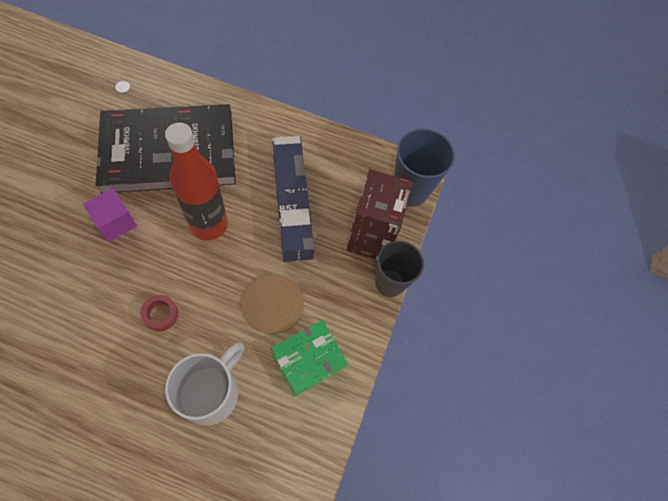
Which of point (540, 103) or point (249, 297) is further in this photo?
point (540, 103)

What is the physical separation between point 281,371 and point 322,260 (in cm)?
18.1

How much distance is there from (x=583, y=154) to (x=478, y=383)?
965 mm

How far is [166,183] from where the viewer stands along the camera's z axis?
803 millimetres

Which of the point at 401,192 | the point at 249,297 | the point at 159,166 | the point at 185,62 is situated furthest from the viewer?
the point at 185,62

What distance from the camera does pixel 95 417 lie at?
67.4 cm

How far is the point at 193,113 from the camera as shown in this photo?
33.44 inches

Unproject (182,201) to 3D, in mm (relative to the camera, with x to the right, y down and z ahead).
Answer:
(-203, -65, 682)

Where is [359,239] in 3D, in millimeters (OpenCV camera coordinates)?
(37, -16, 746)

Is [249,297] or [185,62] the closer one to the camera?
[249,297]

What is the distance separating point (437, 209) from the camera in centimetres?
173.2

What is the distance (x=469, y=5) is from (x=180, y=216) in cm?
184.1

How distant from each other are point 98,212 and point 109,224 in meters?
0.023

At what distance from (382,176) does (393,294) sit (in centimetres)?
17.4

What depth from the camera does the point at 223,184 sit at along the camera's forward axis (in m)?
0.827

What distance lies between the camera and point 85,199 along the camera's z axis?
2.620 feet

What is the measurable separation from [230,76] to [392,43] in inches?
25.64

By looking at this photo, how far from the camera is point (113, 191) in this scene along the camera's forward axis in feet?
2.475

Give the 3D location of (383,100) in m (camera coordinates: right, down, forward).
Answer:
(0.185, -0.559, 1.901)

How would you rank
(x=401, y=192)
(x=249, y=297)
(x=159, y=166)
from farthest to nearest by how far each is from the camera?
(x=159, y=166) → (x=249, y=297) → (x=401, y=192)

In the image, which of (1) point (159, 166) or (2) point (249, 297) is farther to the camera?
(1) point (159, 166)

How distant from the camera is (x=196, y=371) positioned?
27.59 inches

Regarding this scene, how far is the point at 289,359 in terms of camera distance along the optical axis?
0.695 meters
